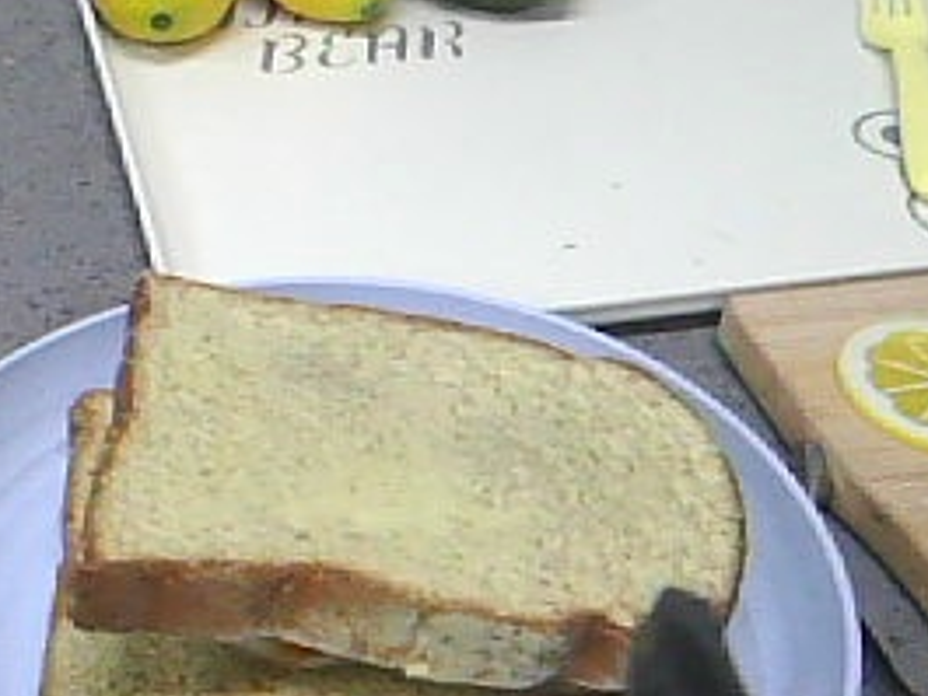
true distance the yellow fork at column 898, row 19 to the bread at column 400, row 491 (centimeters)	39.8
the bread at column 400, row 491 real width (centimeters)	13.7
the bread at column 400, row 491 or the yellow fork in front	bread
